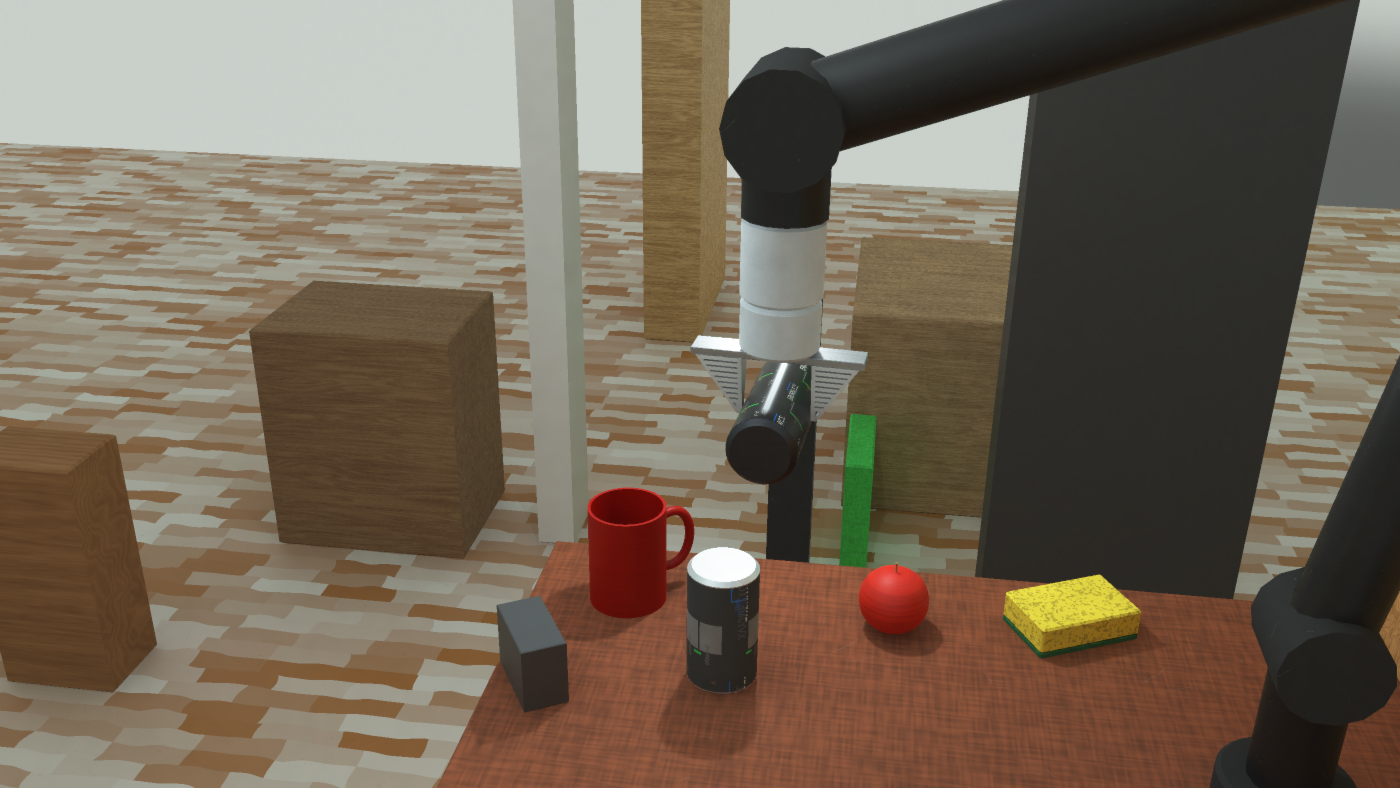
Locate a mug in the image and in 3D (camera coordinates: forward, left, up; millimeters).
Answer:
[631,551], at (1265, 67, -155)

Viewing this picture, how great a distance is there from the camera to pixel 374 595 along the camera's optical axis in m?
2.485

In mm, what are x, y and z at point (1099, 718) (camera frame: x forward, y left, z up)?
(1160, -360, -292)

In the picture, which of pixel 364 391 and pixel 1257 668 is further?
pixel 364 391

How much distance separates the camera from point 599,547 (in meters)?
1.274

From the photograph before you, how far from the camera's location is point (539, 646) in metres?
1.141

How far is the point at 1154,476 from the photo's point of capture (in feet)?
7.097

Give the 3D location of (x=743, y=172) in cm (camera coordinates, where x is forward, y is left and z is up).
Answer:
(86.8, -2.9, 14.9)

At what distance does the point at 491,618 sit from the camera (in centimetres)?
241.8

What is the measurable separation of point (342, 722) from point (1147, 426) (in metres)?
1.422

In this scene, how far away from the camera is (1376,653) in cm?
93.2

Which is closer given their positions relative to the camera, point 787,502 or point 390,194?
point 787,502

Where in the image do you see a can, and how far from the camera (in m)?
[722, 620], 1.148 m

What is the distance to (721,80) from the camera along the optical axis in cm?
376.8

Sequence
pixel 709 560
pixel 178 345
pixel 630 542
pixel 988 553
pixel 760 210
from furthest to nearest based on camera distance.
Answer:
pixel 178 345 → pixel 988 553 → pixel 630 542 → pixel 709 560 → pixel 760 210

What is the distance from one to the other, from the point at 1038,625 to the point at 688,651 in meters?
0.339

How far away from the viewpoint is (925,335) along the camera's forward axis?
103.51 inches

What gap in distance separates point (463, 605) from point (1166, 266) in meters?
1.398

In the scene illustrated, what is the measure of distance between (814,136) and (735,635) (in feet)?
1.627
